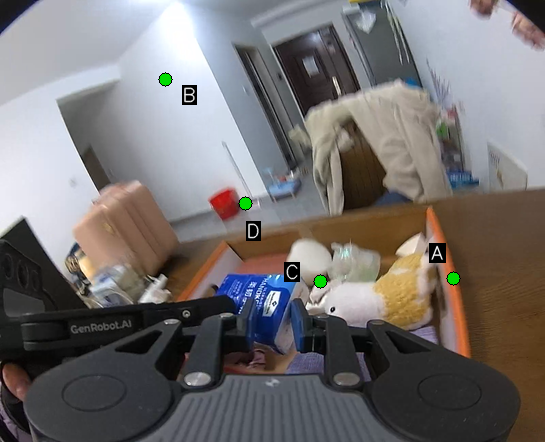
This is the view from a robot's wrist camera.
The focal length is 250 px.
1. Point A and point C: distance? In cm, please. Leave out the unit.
18.4
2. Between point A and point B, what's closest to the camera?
point A
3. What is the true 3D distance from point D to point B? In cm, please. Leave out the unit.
184.7
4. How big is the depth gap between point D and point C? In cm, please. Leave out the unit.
269.1
